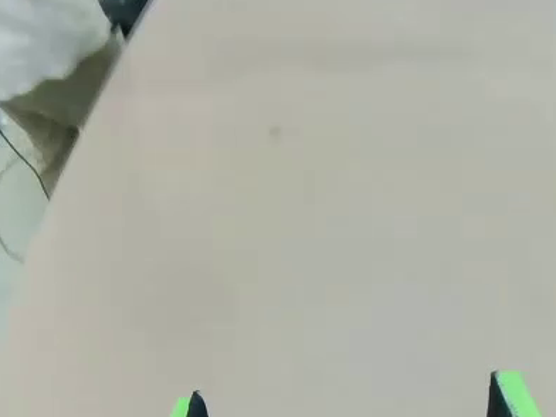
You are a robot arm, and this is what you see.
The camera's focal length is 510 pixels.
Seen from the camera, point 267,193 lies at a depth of 0.546 m.
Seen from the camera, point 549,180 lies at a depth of 0.523 m.
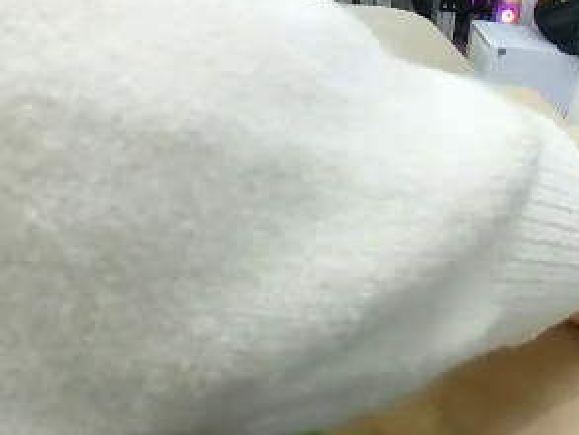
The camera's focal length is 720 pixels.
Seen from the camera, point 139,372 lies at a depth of 0.088 m.
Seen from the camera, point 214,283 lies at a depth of 0.091 m.
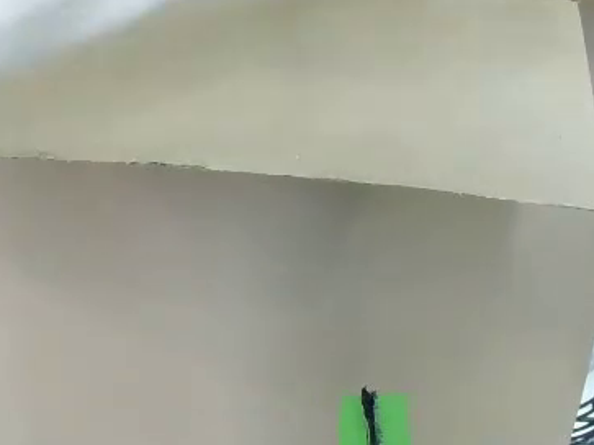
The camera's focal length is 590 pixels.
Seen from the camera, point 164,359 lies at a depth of 0.434 m.
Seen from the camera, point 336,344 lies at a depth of 0.421 m.
